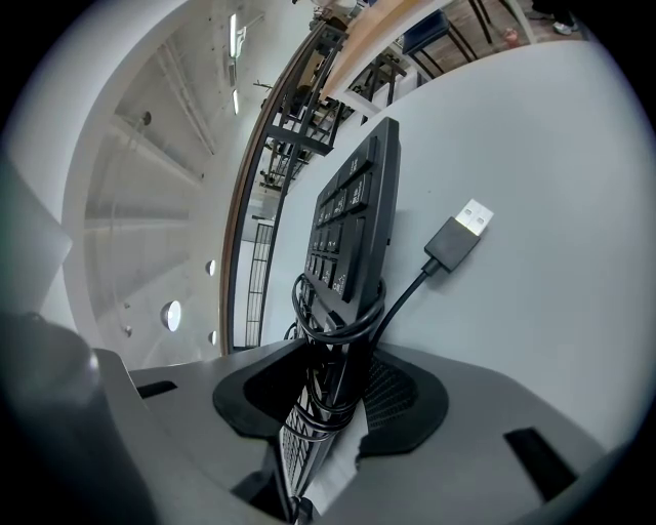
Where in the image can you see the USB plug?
[466, 229]

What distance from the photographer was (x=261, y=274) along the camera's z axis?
520.2cm

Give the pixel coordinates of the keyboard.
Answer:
(354, 220)
